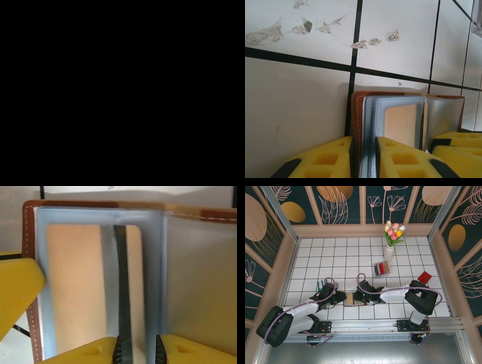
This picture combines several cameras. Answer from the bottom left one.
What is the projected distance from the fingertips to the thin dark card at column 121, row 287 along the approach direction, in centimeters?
1.6 cm

